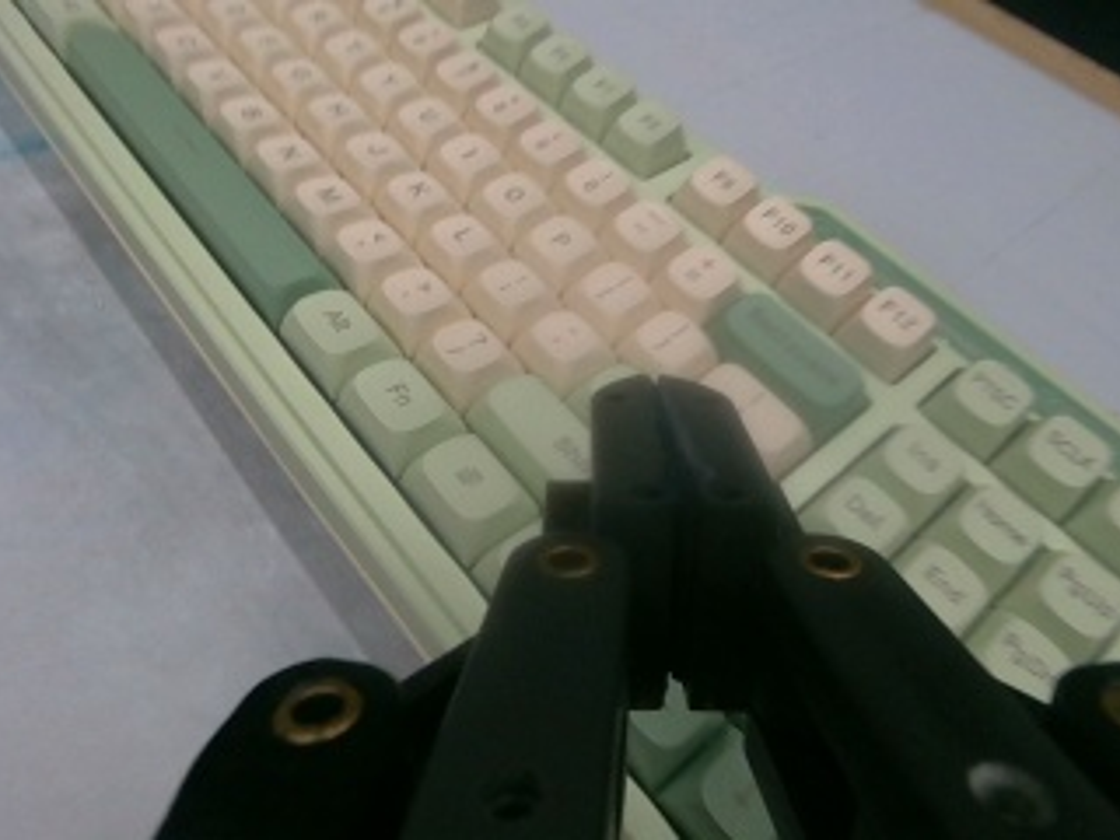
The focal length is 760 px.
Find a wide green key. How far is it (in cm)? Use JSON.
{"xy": [278, 271], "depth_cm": 16.6}
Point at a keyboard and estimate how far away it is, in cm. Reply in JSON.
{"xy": [442, 236], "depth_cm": 17.8}
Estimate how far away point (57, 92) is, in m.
0.200
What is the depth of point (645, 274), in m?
0.182
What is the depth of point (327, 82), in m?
0.206
